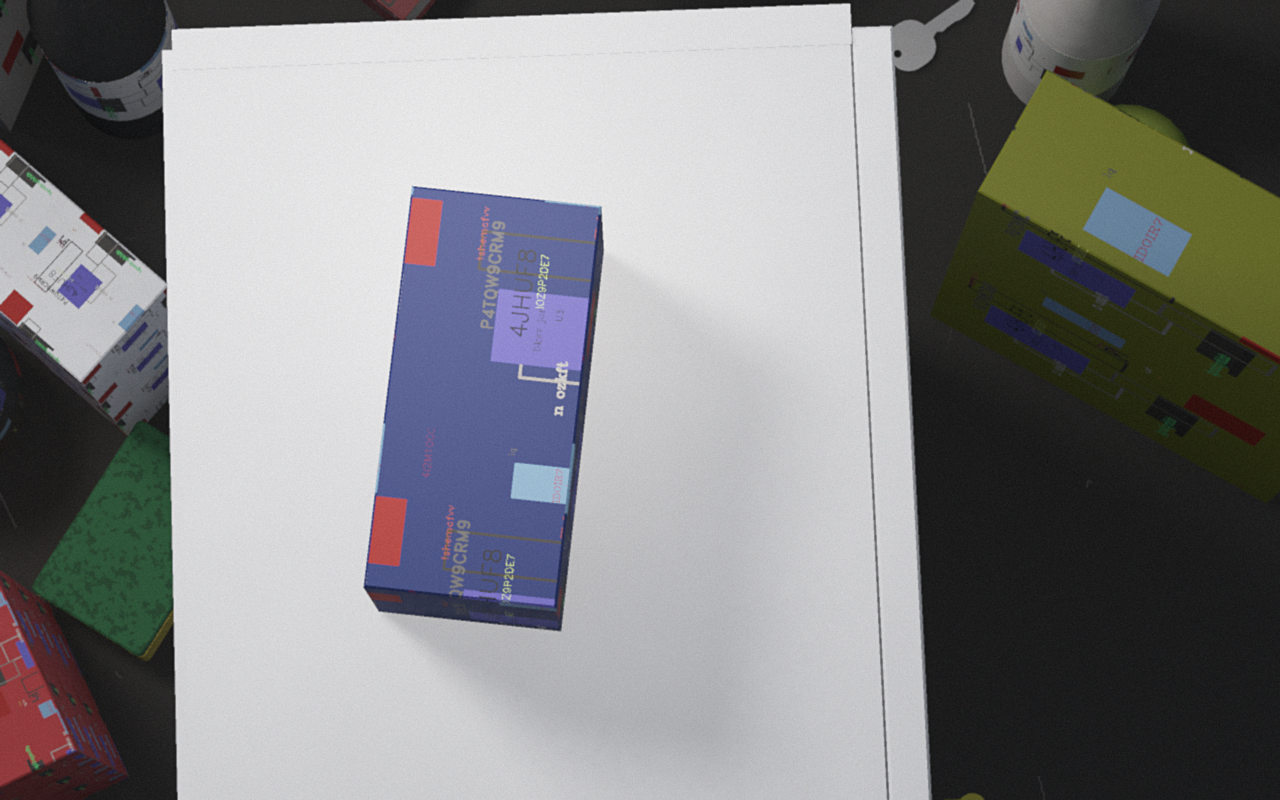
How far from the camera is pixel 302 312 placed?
1357 mm

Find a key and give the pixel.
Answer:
[921, 37]

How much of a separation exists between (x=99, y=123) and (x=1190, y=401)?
0.533 meters

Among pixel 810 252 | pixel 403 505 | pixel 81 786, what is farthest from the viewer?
pixel 81 786

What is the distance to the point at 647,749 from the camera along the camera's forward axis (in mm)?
1334

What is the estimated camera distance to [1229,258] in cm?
161.4

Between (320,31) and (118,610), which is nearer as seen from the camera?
(320,31)

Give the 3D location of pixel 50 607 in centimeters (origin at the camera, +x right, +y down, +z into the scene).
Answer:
(-27.7, 9.8, 187.6)

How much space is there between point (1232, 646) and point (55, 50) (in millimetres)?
611

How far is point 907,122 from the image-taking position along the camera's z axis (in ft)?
6.279

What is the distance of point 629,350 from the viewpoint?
1.355m

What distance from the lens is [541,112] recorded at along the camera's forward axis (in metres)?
1.368

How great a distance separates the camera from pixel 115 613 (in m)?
1.848

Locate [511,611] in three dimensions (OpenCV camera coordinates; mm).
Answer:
(-42, 68, 1291)

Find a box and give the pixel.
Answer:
(485, 408)

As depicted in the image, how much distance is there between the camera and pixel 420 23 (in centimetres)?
137.2

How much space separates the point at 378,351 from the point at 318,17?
1.954 feet

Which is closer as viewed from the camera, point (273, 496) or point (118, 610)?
point (273, 496)

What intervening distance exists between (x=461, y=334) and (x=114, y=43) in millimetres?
532
